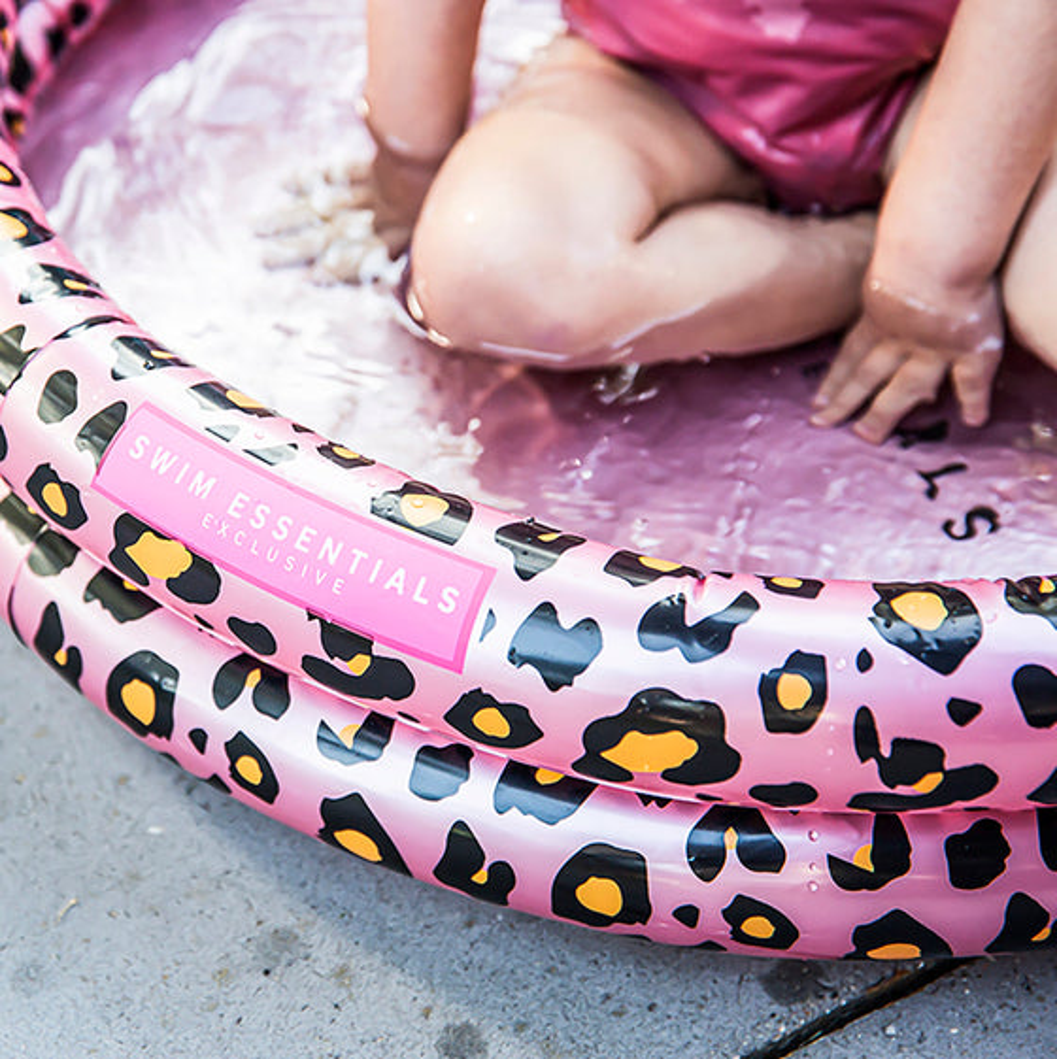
1. Along whichever side is longest, how long is the pink label tag? No need to be exact.
6in.
